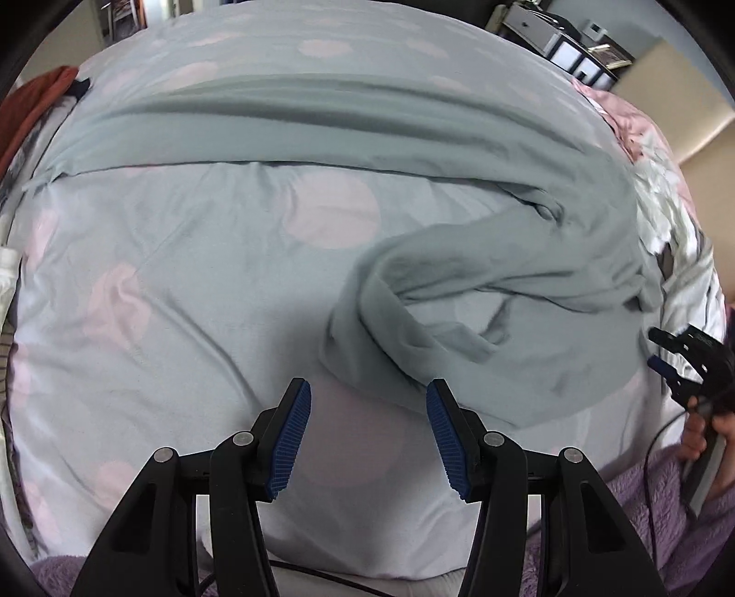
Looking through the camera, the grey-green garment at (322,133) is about 211 millimeters away.
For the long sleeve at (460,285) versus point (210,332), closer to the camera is point (210,332).
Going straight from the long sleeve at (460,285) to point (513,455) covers 149 millimeters.
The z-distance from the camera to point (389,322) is 178 millimeters.
